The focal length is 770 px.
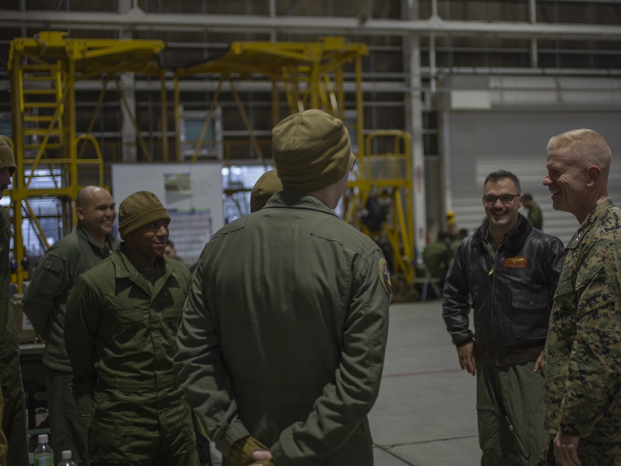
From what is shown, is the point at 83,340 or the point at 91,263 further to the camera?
the point at 91,263

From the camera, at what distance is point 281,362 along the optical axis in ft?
7.95

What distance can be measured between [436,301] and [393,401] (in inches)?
390

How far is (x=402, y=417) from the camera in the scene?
7.32 meters

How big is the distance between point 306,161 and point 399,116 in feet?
68.0

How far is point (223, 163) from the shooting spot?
18.6m

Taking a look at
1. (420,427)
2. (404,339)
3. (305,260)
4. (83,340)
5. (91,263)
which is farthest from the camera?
(404,339)

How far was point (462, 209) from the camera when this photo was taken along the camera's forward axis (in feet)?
74.4

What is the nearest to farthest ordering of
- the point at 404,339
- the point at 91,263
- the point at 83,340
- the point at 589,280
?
the point at 589,280 < the point at 83,340 < the point at 91,263 < the point at 404,339

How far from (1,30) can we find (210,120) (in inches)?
231

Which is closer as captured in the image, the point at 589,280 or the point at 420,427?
the point at 589,280

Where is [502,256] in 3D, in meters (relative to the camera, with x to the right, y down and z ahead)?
(1.13, 0.14, 4.51)

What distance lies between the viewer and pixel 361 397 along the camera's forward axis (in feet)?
7.51

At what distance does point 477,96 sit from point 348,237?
21.0 meters

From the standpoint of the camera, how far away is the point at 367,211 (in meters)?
17.6

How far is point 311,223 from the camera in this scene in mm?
2461

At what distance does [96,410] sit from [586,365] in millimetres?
2574

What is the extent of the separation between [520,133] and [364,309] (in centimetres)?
2224

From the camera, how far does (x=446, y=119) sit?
22.7 meters

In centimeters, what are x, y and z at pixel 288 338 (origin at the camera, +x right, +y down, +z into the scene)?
(-7, 33, 241)

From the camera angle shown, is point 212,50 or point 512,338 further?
point 212,50

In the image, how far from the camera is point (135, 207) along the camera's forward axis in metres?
4.37

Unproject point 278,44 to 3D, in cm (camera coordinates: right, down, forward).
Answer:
(-69, -408, 1665)
